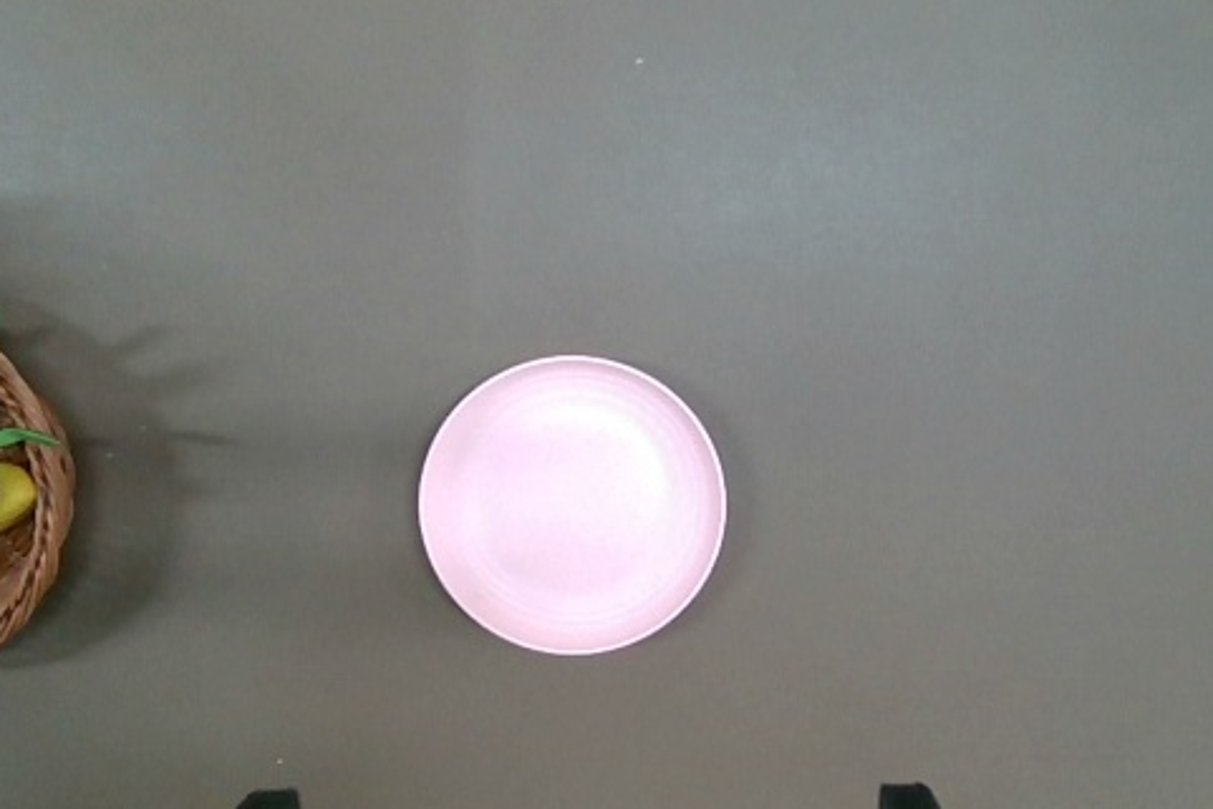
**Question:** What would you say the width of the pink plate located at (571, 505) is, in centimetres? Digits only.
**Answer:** 19.9

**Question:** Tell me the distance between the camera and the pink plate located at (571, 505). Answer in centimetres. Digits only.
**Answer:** 64.7

